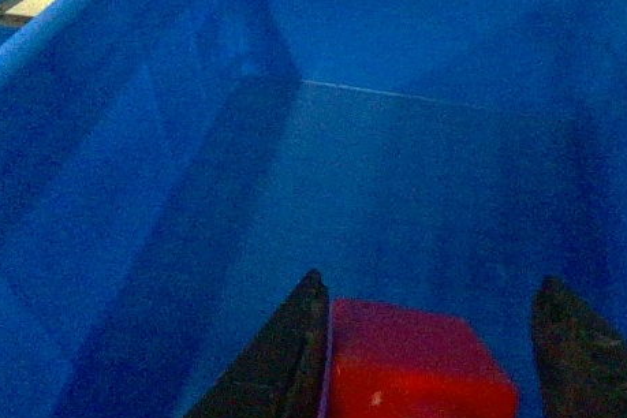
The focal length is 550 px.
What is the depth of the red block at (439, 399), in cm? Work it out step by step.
Real size ≈ 2.9 cm
Edge pixels: (329, 389), (517, 406)
Size in the image = sqrt((517 - 329)^2 + (406 - 389)^2) = 189 px
Distance from the camera = focal length * real size / size in the image = 550 * 2.9 / 189 = 8.4 cm
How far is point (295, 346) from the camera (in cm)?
7.7
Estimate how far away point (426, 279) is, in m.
0.351
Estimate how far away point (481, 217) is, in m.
0.388
